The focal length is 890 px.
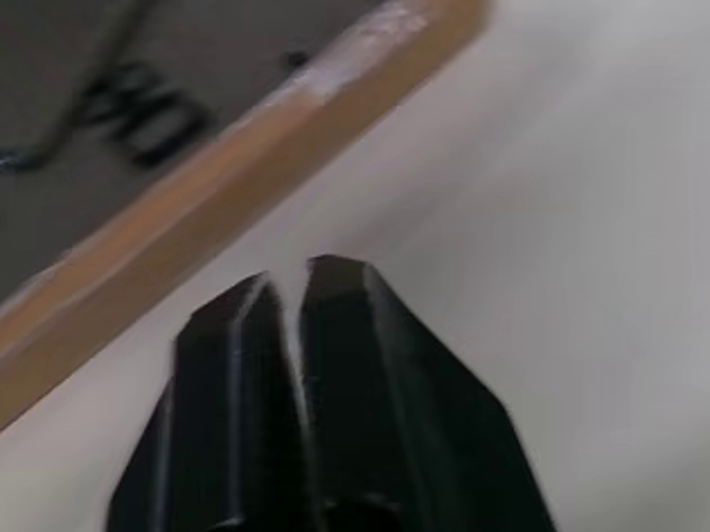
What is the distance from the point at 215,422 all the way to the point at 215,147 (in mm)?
118

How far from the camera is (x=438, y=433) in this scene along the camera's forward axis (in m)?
0.072

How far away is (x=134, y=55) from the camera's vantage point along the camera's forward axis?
19.7 cm

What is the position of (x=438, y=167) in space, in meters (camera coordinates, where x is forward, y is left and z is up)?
(0.224, -0.020, 0.024)

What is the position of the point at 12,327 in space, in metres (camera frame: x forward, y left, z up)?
(0.162, 0.065, -0.012)

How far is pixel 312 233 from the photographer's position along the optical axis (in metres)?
0.212

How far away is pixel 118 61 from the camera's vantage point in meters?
0.196

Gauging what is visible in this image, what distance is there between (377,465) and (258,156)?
0.125 m

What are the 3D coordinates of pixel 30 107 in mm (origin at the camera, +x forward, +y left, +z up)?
(188, 72, 35)

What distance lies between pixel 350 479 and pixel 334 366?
0.012 meters

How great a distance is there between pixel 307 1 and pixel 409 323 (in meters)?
0.140

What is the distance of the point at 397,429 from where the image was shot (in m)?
0.071

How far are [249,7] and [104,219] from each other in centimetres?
6.4

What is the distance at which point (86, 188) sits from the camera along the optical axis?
179 mm

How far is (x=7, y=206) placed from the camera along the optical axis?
0.575 ft

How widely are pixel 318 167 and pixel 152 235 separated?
4.5 cm

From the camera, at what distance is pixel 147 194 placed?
17.9 centimetres

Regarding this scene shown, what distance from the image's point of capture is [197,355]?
3.26 inches

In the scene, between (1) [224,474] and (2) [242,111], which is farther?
(2) [242,111]

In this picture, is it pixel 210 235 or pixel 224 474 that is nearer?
pixel 224 474
